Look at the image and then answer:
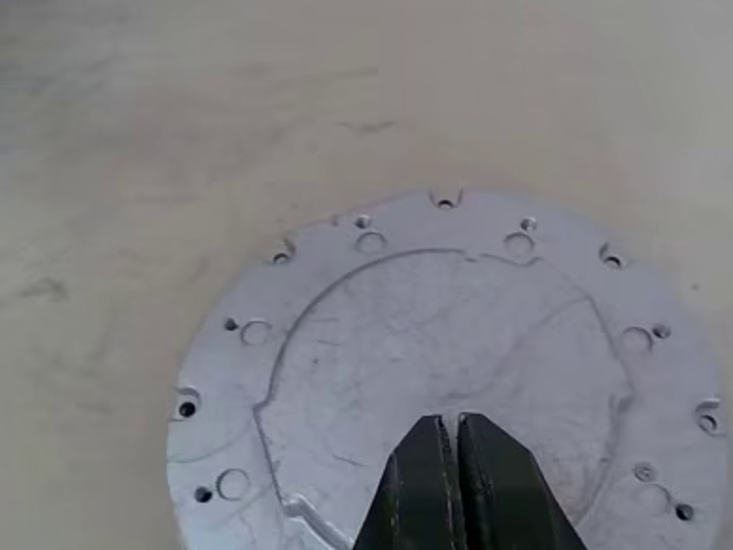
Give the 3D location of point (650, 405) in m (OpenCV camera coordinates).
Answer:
(0.042, 0.019, 0.110)

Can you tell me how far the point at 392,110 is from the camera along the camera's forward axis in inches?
7.42

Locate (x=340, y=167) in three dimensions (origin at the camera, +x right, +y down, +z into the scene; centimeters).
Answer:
(-0.6, -2.5, 17.8)

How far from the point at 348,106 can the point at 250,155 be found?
0.092 ft

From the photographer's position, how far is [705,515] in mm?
101

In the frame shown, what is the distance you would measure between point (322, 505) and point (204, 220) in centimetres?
8.5

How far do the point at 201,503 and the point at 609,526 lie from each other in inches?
2.27

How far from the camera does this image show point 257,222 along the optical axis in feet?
0.554

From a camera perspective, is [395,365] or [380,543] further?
[395,365]

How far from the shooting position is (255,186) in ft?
0.574

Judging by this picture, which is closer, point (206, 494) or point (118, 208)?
point (206, 494)

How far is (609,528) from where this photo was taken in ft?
0.329

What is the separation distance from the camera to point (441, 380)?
0.112 metres

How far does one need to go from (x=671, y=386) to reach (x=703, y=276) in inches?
2.14

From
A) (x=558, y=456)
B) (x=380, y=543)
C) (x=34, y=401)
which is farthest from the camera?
(x=34, y=401)

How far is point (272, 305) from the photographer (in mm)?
122

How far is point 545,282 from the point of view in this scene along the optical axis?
0.121 metres

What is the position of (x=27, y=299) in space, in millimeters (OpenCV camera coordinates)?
(-73, 5, 160)

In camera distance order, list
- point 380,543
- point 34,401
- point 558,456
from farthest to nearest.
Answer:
point 34,401
point 558,456
point 380,543

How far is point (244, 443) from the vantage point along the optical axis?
110 mm

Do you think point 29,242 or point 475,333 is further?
point 29,242

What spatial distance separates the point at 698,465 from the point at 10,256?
0.473 feet

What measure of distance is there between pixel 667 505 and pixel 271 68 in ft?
0.476
